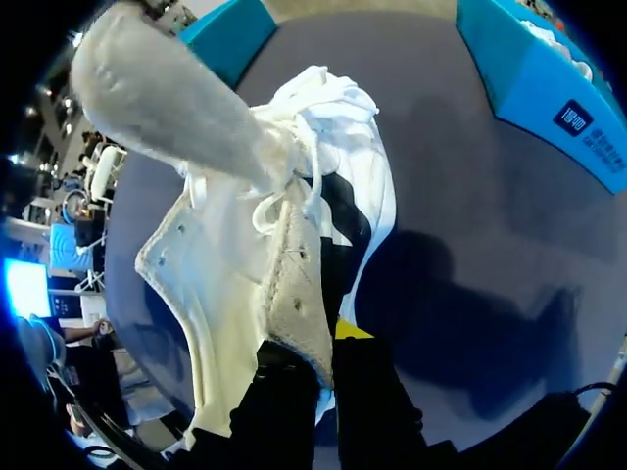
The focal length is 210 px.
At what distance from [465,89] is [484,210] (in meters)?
0.171

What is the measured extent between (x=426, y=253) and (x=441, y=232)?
2.4 cm

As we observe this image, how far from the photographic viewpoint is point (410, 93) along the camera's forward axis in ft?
0.617

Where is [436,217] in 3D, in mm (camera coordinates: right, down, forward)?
(102, -21, 172)

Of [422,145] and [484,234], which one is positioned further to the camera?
[422,145]

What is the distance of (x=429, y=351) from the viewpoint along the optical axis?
0.159 meters

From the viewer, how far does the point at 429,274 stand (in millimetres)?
169

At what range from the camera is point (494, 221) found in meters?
0.154

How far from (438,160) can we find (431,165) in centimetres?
1.1

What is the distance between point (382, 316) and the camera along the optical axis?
0.176 metres

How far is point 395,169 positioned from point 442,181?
0.049 meters

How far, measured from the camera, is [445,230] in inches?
6.65

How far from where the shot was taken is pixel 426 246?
0.566ft

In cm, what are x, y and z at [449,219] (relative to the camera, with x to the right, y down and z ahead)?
(11.4, -2.0, 16.8)

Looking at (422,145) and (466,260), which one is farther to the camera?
(422,145)

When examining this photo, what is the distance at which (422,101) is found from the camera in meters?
0.184

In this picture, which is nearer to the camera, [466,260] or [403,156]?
[466,260]

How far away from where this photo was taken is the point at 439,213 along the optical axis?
172mm

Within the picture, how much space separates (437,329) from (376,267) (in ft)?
0.280

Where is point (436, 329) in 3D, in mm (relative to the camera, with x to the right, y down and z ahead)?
(102, 83, 161)

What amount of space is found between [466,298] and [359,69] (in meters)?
0.309
